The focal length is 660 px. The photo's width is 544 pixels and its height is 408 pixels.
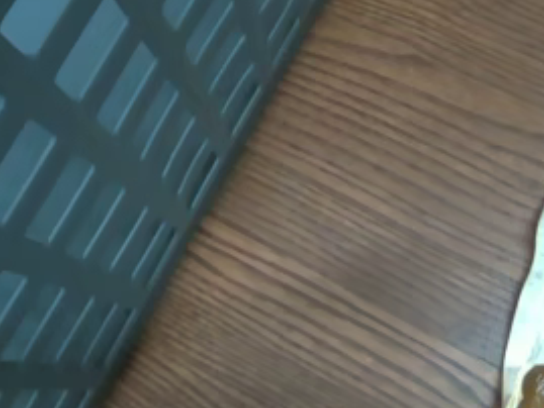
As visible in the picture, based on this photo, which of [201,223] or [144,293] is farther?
[201,223]

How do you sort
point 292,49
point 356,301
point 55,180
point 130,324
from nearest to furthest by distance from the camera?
point 55,180 → point 130,324 → point 356,301 → point 292,49

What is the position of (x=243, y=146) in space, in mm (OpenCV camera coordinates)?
(-13, -28, 337)

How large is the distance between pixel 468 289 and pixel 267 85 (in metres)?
0.129

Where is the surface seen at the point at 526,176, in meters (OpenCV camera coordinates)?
(0.121, -0.013, 0.300)

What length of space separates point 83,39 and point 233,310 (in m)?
0.176

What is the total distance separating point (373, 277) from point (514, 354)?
0.238ft

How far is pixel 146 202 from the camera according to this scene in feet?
0.769

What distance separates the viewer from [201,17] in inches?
8.30

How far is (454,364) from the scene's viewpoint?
0.928 feet

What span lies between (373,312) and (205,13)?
15.4cm

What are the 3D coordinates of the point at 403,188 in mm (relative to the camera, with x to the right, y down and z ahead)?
(64, -7, 312)

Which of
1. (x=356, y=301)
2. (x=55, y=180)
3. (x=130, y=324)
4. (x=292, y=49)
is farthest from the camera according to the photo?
(x=292, y=49)

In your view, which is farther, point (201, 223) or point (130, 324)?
point (201, 223)

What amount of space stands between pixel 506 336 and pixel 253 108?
0.151 m

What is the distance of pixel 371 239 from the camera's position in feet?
1.011

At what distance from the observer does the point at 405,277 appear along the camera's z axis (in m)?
0.299

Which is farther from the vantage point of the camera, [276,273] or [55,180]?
[276,273]

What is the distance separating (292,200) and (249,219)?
0.074 feet

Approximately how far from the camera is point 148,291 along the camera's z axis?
27.8 cm

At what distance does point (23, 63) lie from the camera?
14.9 cm

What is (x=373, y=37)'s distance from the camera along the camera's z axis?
13.34 inches

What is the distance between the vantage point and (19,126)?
0.512ft
